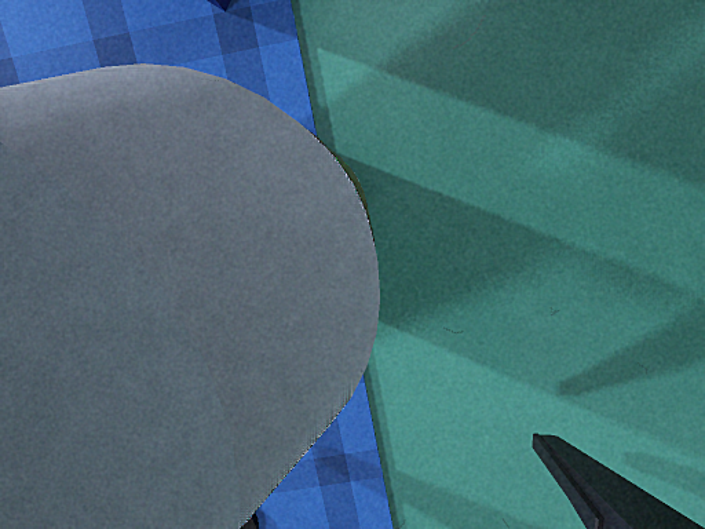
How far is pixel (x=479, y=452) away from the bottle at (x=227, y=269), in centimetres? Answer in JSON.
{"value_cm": 15.2}

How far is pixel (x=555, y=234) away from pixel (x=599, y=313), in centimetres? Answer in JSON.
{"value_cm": 3.0}

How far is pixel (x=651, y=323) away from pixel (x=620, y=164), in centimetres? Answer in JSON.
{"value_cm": 5.2}

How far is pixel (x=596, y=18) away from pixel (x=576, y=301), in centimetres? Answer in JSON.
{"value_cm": 8.2}

